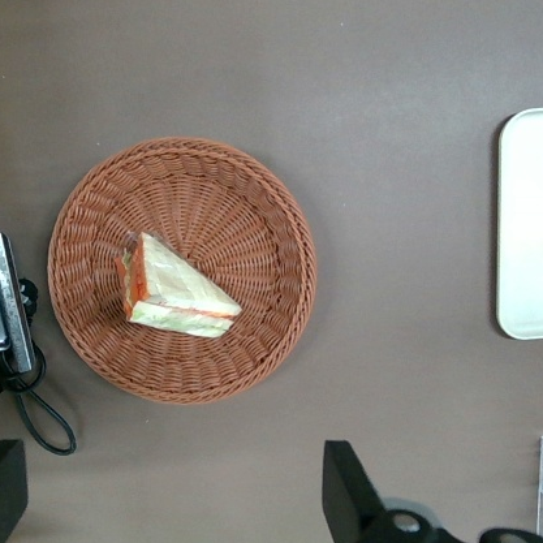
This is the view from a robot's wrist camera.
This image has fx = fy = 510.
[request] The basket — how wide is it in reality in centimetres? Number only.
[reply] 29.1
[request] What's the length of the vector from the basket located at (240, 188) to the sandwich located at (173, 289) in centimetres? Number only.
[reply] 14.2
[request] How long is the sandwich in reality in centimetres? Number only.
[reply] 14.5
